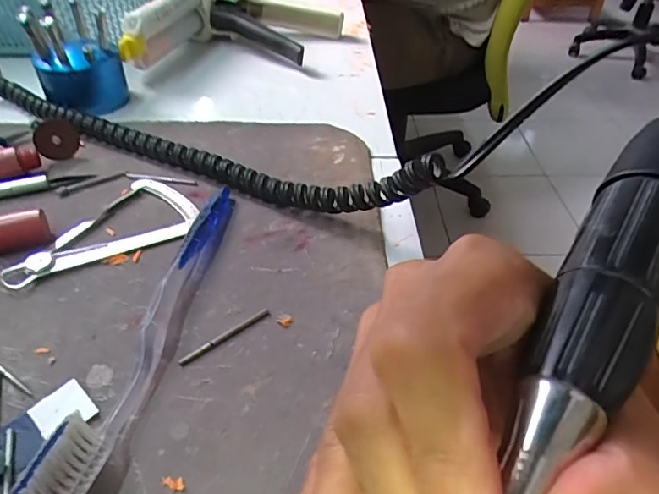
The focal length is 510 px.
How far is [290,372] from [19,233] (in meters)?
0.155

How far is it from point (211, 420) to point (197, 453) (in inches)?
0.53

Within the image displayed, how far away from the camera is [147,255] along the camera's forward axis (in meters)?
0.258

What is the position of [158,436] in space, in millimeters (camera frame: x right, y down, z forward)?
(-62, 69, 186)

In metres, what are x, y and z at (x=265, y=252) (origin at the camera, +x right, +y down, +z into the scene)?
(-0.033, 0.003, 0.261)

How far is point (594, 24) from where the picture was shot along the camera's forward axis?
2.428 metres

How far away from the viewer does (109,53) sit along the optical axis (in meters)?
0.371

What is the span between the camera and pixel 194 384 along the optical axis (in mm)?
203

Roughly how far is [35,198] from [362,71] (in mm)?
279

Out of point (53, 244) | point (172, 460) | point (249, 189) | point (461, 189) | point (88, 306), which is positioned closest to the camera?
point (172, 460)

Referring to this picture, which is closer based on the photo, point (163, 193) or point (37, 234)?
point (37, 234)

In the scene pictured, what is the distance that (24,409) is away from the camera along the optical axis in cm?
19.4

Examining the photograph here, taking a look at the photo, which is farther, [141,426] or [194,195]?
[194,195]

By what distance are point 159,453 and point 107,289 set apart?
9.1 centimetres

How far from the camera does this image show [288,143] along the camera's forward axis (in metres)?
0.346

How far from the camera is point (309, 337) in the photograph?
221mm

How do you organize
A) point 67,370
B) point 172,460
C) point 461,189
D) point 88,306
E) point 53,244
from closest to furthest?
point 172,460 → point 67,370 → point 88,306 → point 53,244 → point 461,189

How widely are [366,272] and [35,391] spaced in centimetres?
15.0

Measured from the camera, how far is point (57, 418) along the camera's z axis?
19.0 centimetres

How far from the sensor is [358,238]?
272 mm

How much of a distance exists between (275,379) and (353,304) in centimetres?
5.3

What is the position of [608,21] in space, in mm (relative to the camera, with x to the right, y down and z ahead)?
(1329, -1073, 2441)

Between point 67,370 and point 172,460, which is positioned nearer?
point 172,460
